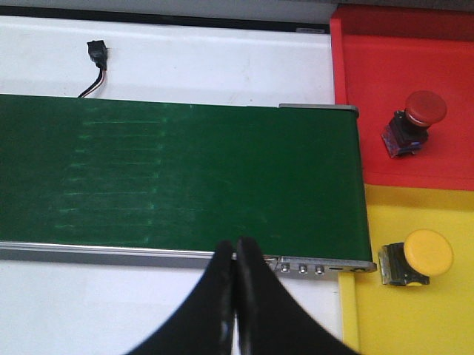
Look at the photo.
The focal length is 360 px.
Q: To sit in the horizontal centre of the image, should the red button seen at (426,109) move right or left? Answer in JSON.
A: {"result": "left"}
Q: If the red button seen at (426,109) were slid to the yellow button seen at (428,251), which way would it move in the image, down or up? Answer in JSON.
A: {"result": "down"}
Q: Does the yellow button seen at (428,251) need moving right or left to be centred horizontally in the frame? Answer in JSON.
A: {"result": "left"}
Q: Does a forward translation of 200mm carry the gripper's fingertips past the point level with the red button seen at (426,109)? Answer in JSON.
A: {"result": false}
